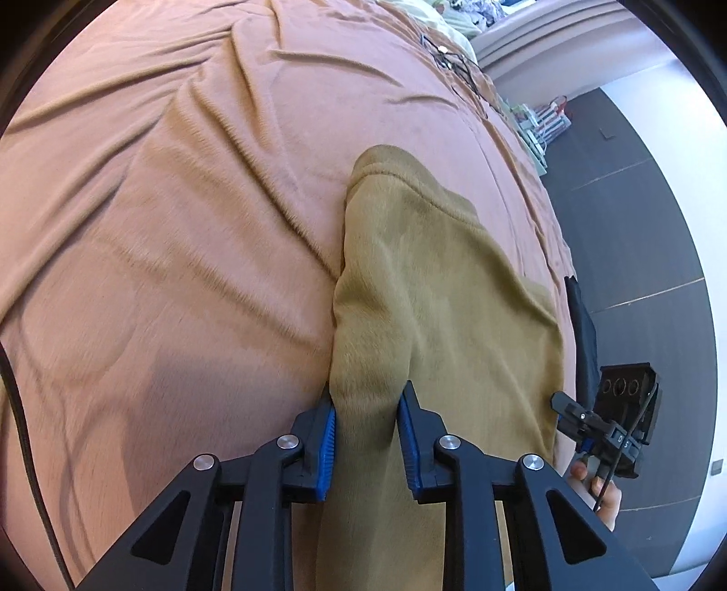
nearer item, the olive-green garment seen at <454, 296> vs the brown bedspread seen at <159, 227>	The brown bedspread.
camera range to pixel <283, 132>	0.127 meters.
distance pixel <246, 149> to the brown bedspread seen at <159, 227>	0.057 meters.
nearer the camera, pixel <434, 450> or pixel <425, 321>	Pixel <434, 450>.
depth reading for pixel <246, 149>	0.107 meters.
